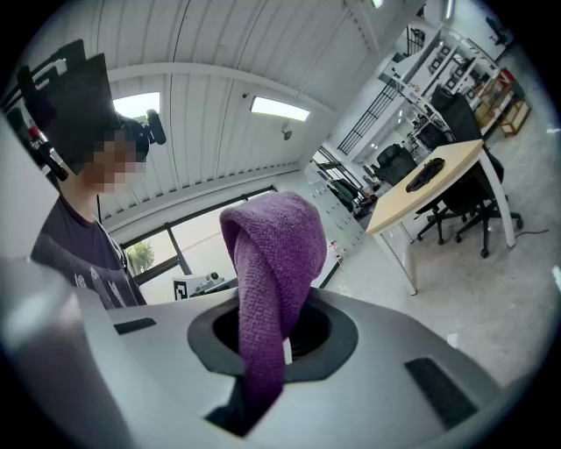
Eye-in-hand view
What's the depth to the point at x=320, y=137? 10.5 ft
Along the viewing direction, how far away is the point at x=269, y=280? 0.2 ft
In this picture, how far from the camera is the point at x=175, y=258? 6.2 ft
